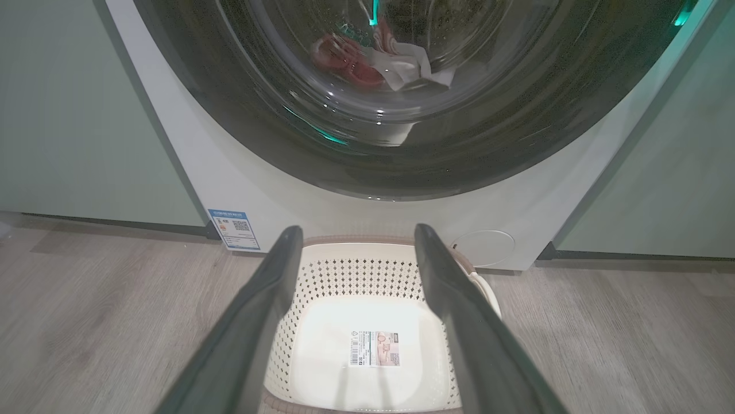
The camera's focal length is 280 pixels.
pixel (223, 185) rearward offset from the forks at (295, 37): no forks visible
